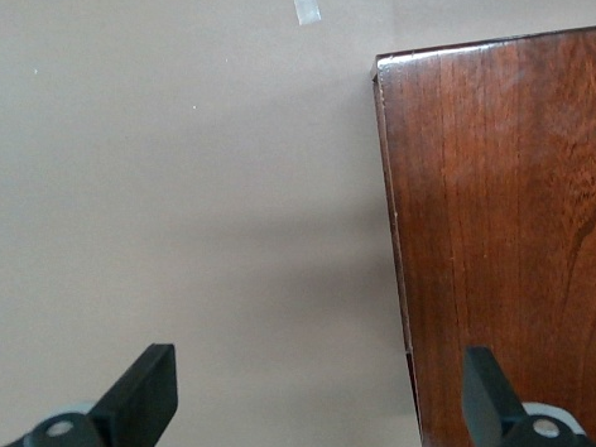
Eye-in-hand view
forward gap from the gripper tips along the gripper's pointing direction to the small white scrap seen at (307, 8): 15.2 inches.
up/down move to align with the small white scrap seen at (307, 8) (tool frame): Up 8.5 inches.
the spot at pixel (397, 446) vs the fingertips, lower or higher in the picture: Lower.
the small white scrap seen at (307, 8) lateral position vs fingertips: Left 1.3 inches.
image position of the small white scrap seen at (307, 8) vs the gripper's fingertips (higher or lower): Higher.
